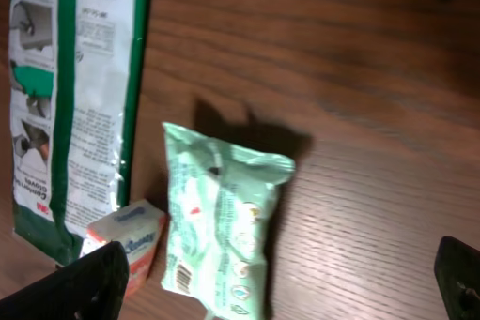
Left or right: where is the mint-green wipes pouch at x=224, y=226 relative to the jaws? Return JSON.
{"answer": "left"}
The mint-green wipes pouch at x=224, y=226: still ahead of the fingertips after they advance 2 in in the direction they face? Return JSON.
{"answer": true}
